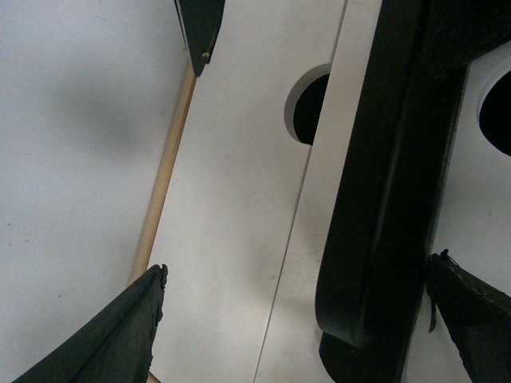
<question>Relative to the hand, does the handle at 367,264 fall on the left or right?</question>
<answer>right</answer>
